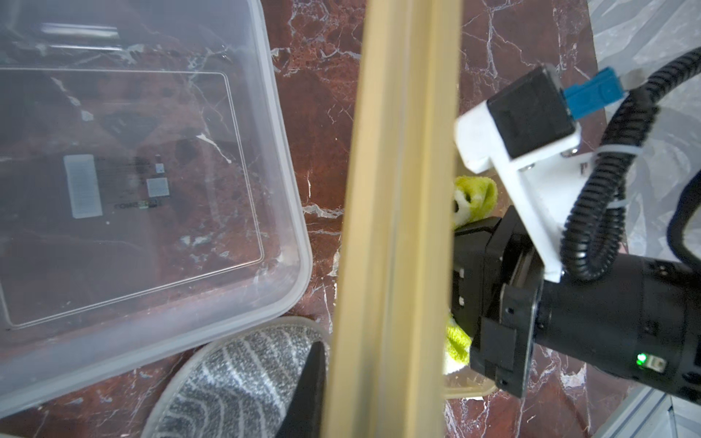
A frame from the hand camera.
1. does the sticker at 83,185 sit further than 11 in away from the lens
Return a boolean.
false
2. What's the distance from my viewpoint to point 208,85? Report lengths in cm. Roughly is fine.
18 cm
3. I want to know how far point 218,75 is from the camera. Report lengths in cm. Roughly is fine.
18 cm
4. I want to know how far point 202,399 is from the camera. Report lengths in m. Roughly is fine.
0.15 m
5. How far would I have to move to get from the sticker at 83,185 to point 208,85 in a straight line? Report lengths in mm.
96 mm
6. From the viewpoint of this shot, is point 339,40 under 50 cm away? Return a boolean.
true
